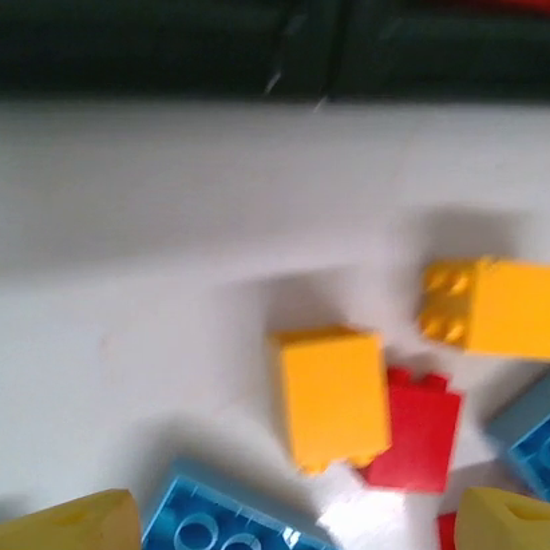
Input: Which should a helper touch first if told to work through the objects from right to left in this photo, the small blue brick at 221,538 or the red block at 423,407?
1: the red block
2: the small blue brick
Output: 1: the red block
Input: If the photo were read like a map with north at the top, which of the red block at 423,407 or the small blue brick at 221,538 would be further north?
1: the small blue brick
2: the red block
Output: 2: the red block
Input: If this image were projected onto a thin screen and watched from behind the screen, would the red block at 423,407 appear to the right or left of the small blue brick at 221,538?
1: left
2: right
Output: 1: left
